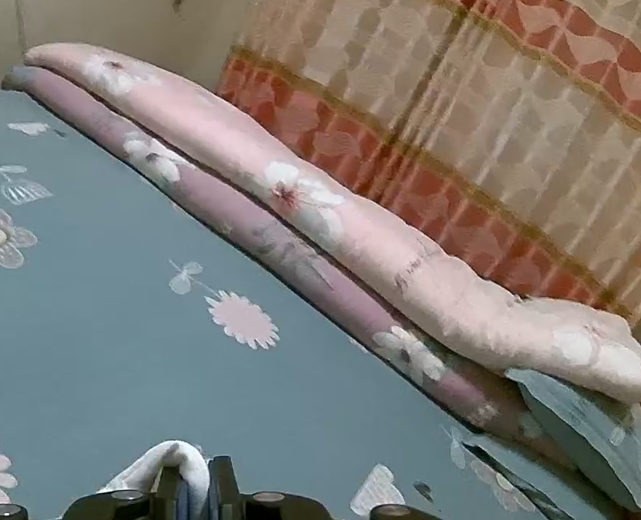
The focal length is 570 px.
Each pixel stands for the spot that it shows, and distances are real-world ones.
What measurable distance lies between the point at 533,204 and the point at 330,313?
156.0 centimetres

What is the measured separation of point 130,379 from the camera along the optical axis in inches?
29.85

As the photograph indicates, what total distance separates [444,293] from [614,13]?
5.950 ft

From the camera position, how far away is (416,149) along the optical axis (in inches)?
102.70

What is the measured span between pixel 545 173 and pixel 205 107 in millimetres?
1563

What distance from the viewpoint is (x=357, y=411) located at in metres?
0.988

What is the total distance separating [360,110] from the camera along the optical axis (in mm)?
2690

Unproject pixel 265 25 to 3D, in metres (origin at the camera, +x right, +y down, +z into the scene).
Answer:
(-0.238, -1.234, 2.824)

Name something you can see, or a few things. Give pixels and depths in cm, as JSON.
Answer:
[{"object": "blue pillow", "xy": [595, 424], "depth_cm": 101.2}]

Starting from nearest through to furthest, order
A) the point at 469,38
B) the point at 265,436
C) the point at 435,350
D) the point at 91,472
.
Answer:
the point at 91,472 < the point at 265,436 < the point at 435,350 < the point at 469,38

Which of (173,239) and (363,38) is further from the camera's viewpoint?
(363,38)

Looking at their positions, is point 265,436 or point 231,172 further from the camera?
point 231,172

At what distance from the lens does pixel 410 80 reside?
2.549 meters

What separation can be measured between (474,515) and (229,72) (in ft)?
8.625

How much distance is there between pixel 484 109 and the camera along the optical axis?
95.61 inches

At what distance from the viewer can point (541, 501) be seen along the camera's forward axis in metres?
1.032

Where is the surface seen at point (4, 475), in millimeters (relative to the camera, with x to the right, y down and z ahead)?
(-337, 231, 517)

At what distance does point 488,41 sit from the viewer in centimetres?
235.8
